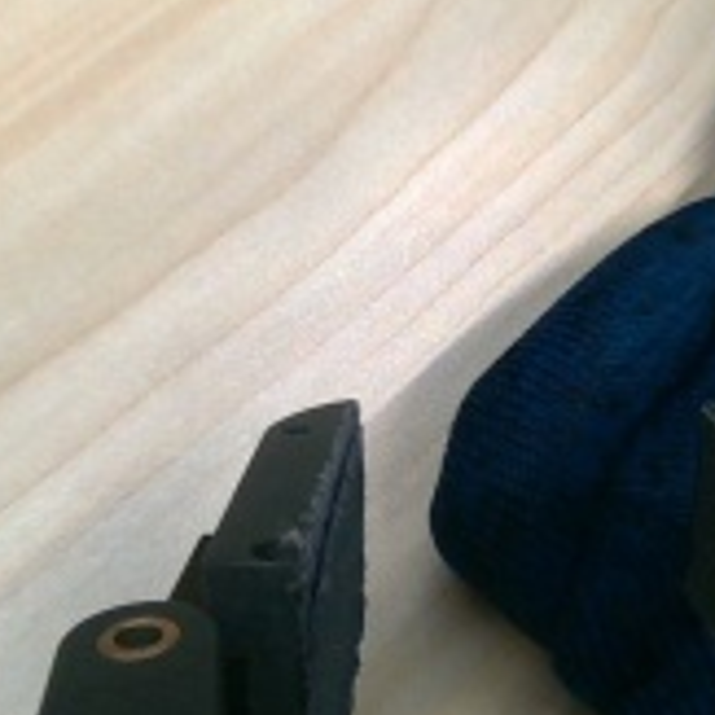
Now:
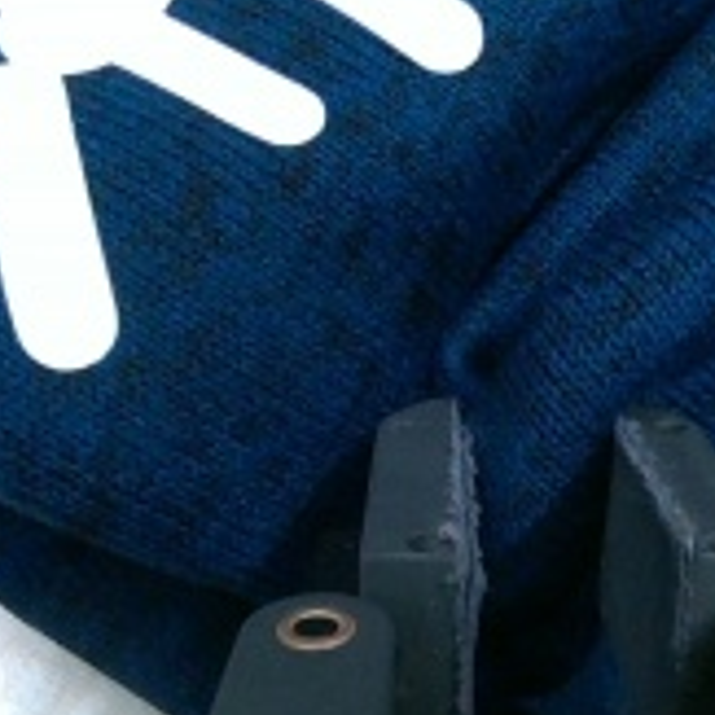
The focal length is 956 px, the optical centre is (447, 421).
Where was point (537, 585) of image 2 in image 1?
moved
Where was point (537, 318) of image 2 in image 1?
moved
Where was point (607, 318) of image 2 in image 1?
moved
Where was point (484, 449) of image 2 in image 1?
moved
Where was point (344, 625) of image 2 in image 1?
on the gripper
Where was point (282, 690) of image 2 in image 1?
on the gripper
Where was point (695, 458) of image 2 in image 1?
on the gripper
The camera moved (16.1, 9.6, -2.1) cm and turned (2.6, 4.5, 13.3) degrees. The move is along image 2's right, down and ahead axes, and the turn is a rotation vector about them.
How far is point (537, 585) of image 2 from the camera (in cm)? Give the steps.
Same point in image 1: it moved, so can't triangulate
Estimated depth ≈ 10.0 cm
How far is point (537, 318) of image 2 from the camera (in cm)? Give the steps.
Same point in image 1: it moved, so can't triangulate
Estimated depth ≈ 10.0 cm
